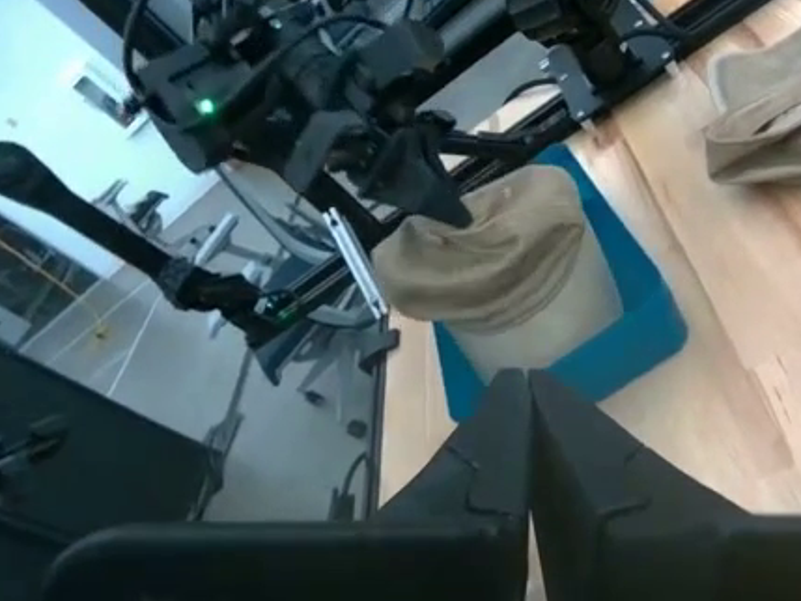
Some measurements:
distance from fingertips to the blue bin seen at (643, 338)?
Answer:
0.339 m
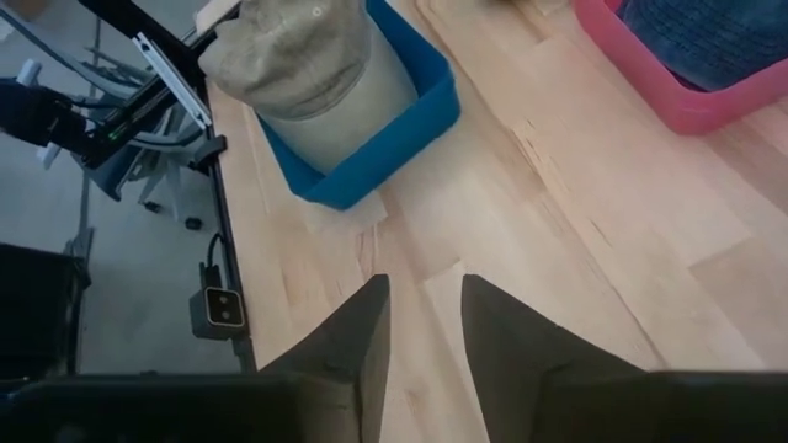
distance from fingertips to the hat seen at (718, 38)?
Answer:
0.304 m
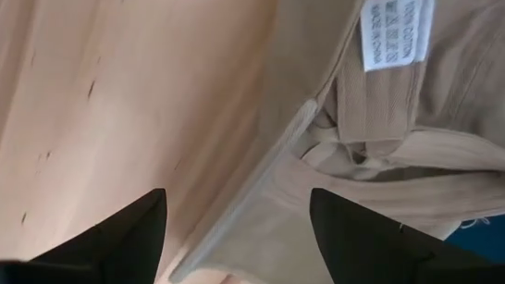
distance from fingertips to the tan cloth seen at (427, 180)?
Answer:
0.149 m
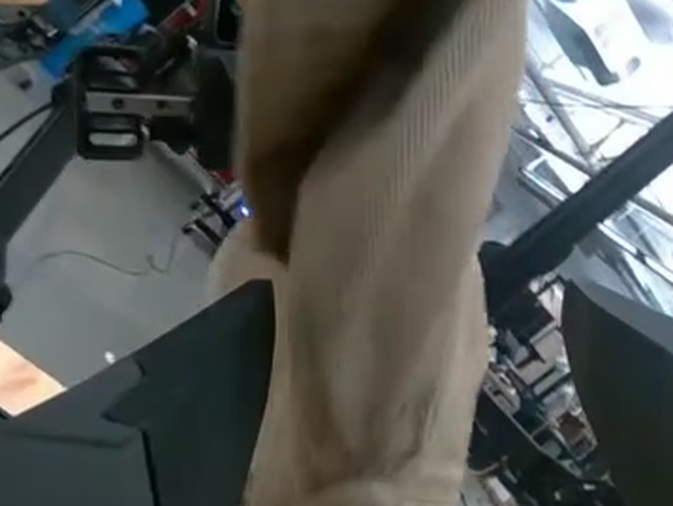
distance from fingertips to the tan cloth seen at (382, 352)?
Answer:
0.011 m
